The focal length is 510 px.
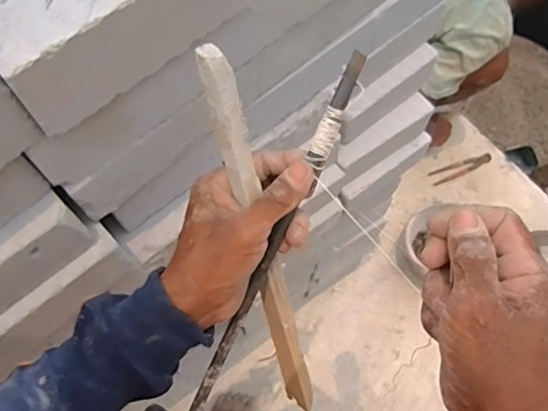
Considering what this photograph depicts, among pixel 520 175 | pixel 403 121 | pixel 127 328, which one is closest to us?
pixel 127 328

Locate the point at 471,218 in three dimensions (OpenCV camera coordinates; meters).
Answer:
(0.113, 0.008, 0.290)

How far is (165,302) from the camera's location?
0.325 meters

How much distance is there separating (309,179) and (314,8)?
0.267 meters

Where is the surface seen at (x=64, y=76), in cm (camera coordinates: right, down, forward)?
(-14.2, -8.8, 35.2)

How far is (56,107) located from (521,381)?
1.105 ft

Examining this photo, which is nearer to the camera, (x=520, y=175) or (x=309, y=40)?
(x=309, y=40)

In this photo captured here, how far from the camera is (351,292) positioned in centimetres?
150.4

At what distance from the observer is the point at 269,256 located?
0.371 m

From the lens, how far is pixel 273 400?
1398 mm

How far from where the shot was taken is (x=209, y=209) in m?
0.343

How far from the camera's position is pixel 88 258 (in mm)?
509

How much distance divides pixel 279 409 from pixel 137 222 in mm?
979

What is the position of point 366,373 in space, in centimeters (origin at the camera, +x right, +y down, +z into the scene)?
(26.3, 47.7, 142.9)

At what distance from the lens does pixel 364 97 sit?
2.493 ft

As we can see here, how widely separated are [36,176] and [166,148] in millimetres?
130

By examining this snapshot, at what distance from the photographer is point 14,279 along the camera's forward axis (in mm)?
460

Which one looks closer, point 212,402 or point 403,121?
point 403,121

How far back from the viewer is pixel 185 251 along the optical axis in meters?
0.335

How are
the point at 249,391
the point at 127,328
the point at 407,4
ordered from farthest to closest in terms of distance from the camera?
the point at 249,391, the point at 407,4, the point at 127,328

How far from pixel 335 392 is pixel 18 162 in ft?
4.021

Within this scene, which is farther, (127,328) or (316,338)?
(316,338)

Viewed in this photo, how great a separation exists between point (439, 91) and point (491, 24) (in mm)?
197
